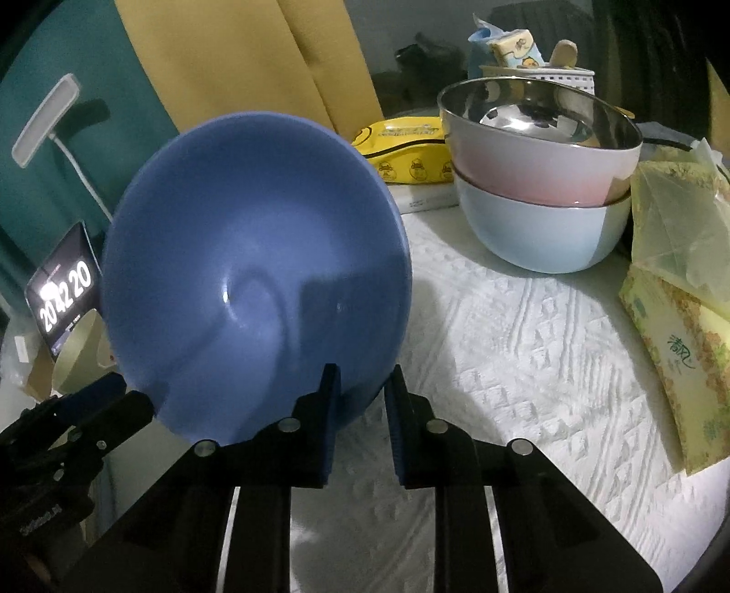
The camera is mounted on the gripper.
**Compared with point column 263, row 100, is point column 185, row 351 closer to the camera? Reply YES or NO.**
YES

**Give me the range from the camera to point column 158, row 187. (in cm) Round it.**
approximately 12 centimeters

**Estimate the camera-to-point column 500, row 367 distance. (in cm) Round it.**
approximately 13 centimeters

